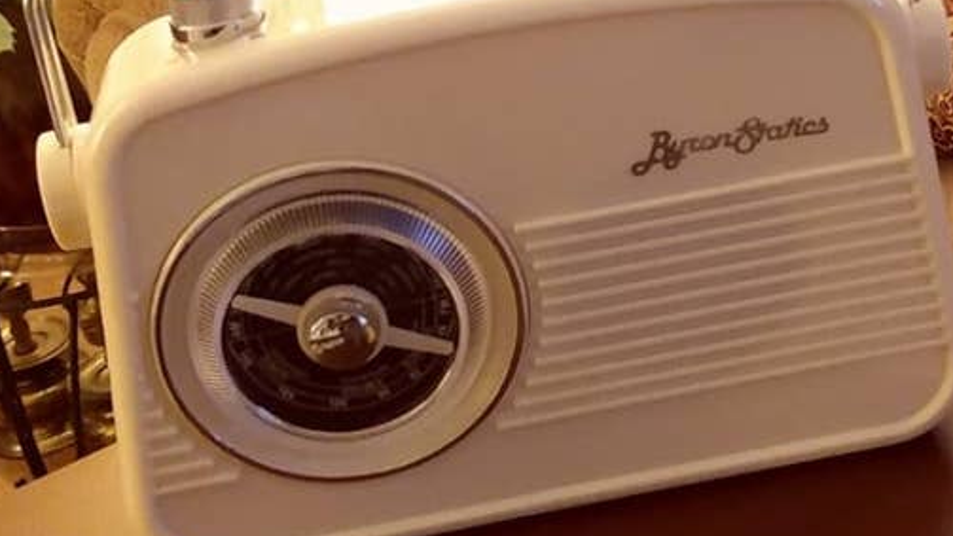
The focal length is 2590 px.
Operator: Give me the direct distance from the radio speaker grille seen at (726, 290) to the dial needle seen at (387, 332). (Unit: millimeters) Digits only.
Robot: 100
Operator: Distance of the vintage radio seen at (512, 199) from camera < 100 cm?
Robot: yep
